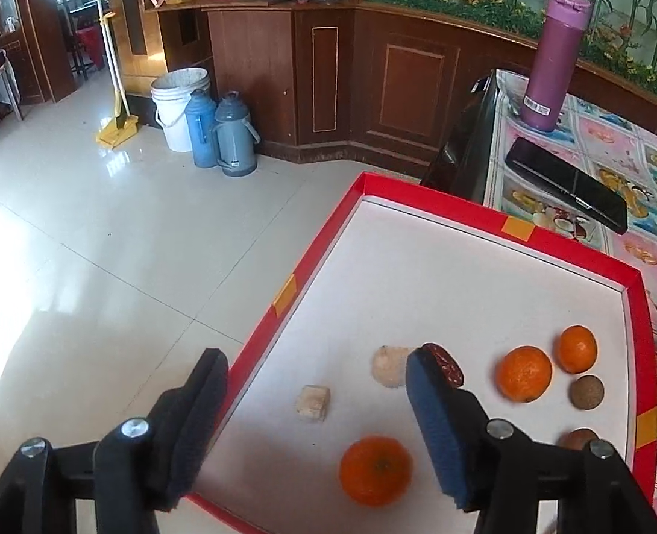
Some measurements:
the pale cube at (313, 403) camera distance:
0.178 metres
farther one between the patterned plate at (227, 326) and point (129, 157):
not in view
distance from point (413, 96) to point (328, 324):
1.374 metres
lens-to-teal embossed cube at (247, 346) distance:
not in frame
